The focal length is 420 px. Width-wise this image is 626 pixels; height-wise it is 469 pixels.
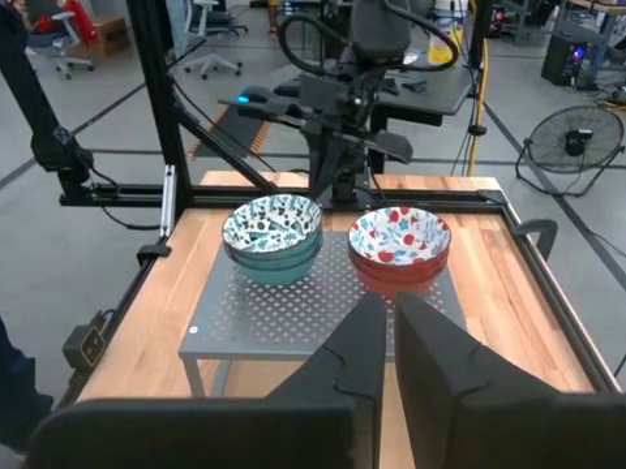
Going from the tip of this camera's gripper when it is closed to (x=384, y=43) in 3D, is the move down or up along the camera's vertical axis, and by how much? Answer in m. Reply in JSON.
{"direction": "up", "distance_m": 0.212}

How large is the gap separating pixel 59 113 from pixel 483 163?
138.12 inches

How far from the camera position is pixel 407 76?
132.5 centimetres

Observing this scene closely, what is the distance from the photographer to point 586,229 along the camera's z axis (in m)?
2.33

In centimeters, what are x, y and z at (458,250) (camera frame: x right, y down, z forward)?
(29.8, 3.3, 83.8)

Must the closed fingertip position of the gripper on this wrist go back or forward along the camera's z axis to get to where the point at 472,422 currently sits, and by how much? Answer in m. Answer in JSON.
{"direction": "back", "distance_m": 0.051}

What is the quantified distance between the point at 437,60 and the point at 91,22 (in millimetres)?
4711

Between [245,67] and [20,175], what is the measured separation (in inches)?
104.83

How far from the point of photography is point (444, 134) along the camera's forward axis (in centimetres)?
335.1

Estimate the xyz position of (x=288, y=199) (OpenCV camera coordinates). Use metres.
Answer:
(-0.030, -0.045, 0.552)

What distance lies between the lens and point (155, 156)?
311.3cm

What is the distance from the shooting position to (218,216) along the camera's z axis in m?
0.95

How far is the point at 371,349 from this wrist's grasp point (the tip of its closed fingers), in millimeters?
37

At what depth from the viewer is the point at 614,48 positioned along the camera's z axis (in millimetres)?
4475

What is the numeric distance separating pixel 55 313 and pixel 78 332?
1.49 m

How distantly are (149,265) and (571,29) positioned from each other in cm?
556.7

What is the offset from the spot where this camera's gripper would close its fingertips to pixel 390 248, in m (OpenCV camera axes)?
(0.071, -0.003, 0.379)

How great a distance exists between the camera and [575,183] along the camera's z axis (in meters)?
2.75

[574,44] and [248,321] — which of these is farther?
[574,44]

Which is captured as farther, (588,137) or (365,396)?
(588,137)

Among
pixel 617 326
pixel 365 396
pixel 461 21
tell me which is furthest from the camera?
pixel 617 326

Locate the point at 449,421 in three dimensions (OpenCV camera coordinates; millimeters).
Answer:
(22, 30, 65)

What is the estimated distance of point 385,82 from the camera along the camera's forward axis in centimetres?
123.5

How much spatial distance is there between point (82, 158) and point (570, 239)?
236.7 cm

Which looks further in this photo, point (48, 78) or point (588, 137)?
point (48, 78)

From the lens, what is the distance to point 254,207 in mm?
554

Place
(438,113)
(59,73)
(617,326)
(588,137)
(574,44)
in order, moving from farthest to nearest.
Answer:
(59,73) > (574,44) > (588,137) > (617,326) > (438,113)
